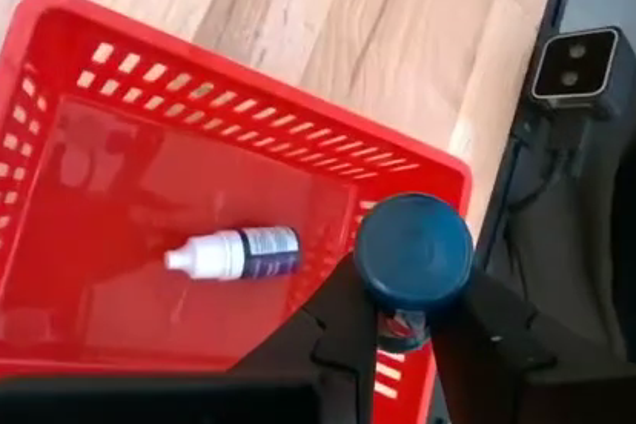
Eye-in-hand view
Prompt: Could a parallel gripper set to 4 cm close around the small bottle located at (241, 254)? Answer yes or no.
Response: Yes.

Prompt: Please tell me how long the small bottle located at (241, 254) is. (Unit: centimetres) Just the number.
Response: 4.8

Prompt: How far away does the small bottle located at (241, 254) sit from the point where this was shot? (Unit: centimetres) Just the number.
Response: 17.8

